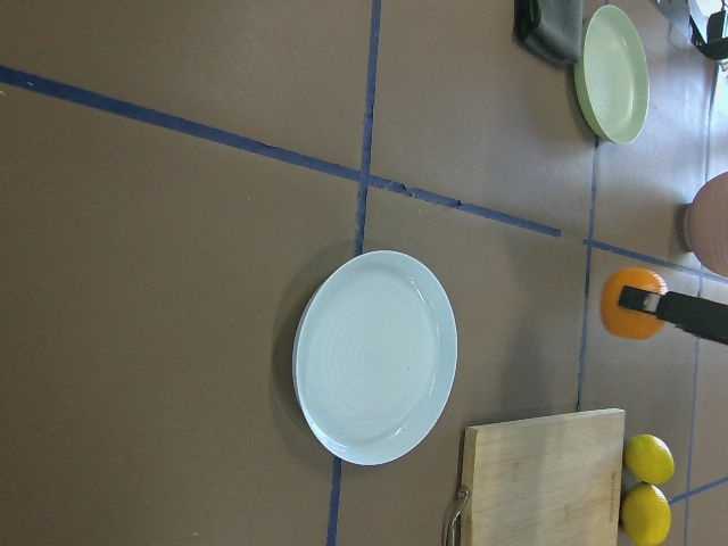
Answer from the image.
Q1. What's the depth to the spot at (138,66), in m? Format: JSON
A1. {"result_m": 0.35}

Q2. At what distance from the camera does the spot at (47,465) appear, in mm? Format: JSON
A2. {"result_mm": 318}

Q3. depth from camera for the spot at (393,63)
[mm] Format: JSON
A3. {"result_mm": 491}

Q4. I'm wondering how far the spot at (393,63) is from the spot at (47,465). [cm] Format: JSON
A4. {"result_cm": 42}

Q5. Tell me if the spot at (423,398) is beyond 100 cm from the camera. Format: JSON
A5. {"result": false}

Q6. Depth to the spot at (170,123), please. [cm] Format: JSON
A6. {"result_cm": 36}

